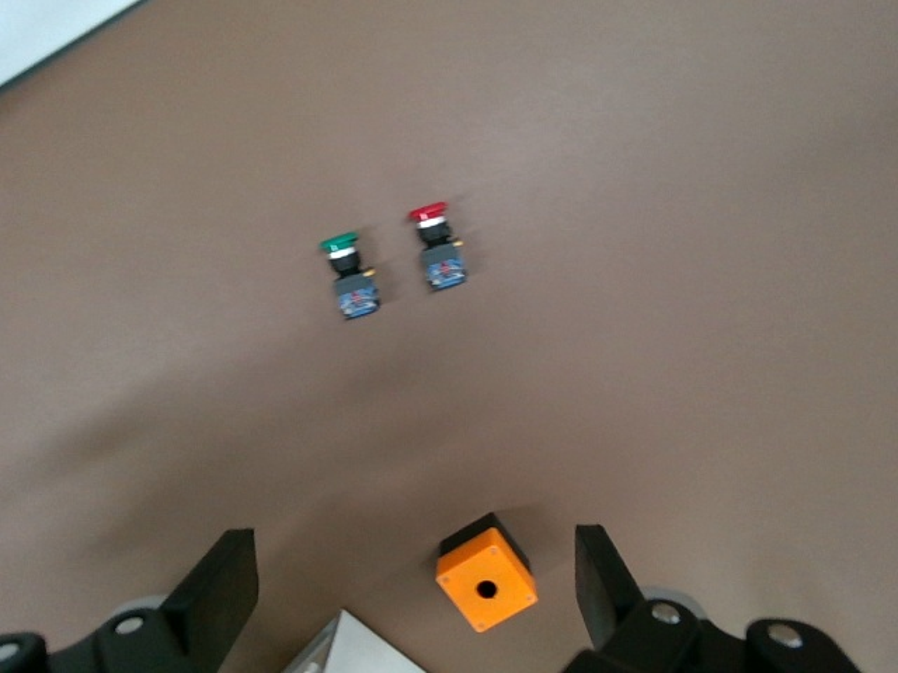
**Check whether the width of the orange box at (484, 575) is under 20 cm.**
yes

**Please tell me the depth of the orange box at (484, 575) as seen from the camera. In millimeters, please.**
541

